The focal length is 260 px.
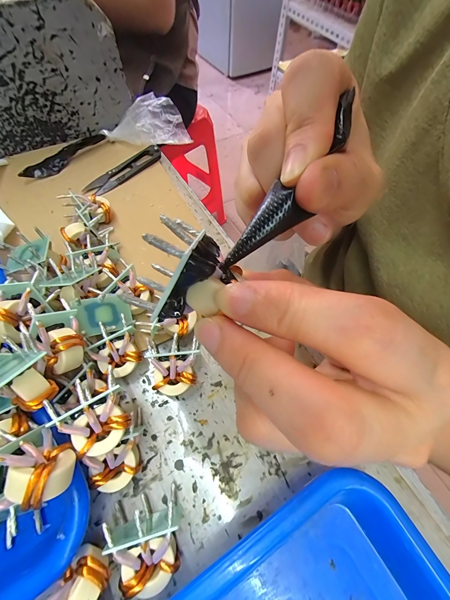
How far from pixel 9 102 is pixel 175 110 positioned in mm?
174

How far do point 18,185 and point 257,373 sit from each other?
35.4cm

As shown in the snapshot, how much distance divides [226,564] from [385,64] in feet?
1.04

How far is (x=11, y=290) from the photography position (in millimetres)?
170

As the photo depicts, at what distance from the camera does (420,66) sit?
163 mm

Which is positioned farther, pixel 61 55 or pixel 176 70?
pixel 176 70

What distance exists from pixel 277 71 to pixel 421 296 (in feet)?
4.12

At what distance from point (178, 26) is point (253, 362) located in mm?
815

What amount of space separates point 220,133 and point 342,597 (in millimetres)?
2029

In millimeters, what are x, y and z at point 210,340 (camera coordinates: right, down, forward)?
(-5, 13, 82)

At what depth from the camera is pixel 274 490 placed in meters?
0.17

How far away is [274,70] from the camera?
3.331ft

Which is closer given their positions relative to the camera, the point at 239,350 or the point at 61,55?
the point at 239,350

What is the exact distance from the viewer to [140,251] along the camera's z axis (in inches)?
9.95

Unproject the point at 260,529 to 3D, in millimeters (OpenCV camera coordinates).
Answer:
(19, 122, 136)

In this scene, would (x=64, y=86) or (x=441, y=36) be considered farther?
(x=64, y=86)

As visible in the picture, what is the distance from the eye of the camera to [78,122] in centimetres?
32.1

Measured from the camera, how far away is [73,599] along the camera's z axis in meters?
0.12

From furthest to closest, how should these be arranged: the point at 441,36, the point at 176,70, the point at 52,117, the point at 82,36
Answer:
the point at 176,70, the point at 52,117, the point at 82,36, the point at 441,36

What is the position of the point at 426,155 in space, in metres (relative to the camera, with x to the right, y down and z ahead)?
(0.134, -0.096, 0.171)

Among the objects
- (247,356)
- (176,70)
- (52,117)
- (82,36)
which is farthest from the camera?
(176,70)

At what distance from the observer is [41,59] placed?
0.26m

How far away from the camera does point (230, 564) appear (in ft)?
0.42
